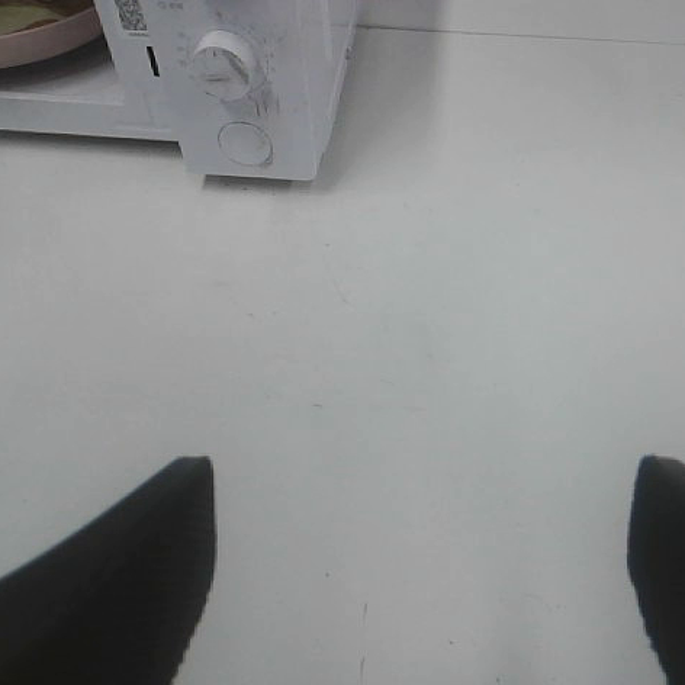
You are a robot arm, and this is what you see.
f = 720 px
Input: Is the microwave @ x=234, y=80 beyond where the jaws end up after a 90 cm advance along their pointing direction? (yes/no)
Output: No
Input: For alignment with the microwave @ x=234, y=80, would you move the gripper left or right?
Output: Left
